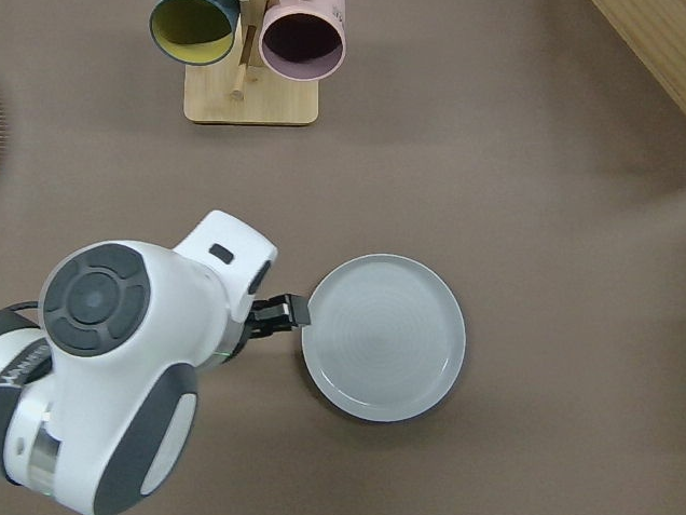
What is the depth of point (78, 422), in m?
0.45
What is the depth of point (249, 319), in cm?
64.3
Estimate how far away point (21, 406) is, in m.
0.47
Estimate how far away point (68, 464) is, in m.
0.45
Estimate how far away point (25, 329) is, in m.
0.51
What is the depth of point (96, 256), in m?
0.45
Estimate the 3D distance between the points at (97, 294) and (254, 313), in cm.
24.0
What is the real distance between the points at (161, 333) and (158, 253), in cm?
5.1
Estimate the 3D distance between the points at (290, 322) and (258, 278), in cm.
8.9
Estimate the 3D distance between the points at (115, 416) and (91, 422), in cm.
1.5
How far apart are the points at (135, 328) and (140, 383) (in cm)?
4.6
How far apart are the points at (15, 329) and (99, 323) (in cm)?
11.0
